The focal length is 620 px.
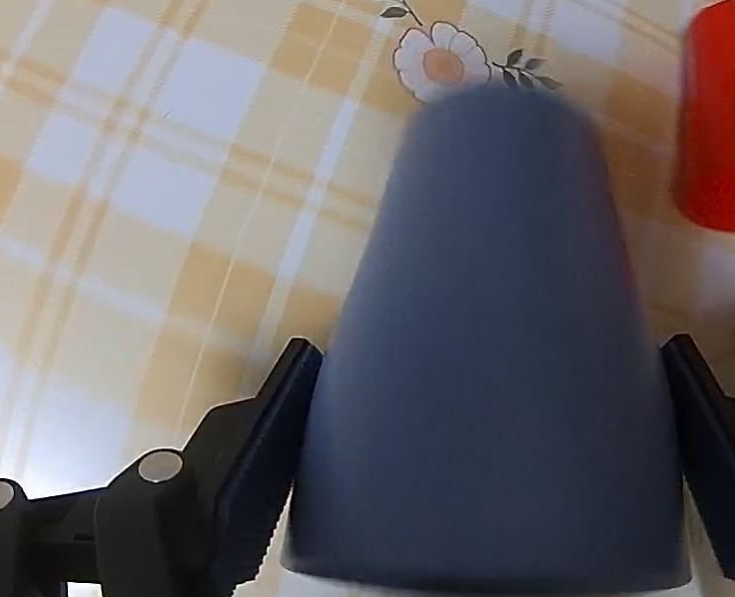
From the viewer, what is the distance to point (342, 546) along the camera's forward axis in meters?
0.085

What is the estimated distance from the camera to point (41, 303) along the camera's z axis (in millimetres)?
152

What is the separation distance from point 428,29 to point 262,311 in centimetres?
9.9

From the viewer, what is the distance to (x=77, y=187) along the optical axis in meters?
0.156

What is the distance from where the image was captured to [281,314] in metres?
0.163

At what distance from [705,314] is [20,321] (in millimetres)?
210

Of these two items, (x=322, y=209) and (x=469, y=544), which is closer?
(x=469, y=544)

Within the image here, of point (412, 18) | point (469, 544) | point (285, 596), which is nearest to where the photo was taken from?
point (469, 544)

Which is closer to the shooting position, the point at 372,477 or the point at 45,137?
the point at 372,477

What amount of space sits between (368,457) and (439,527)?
0.014m

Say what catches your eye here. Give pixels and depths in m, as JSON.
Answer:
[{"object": "dark blue cup", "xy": [492, 370], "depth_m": 0.086}]

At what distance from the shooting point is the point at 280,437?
0.320ft

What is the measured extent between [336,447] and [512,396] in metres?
0.028

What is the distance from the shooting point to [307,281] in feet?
0.541

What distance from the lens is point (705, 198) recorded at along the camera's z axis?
17.3 centimetres

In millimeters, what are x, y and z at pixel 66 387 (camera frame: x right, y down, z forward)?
(-82, 27, 152)

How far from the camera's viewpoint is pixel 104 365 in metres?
0.154

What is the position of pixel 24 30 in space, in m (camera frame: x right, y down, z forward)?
(-0.111, -0.074, 0.156)
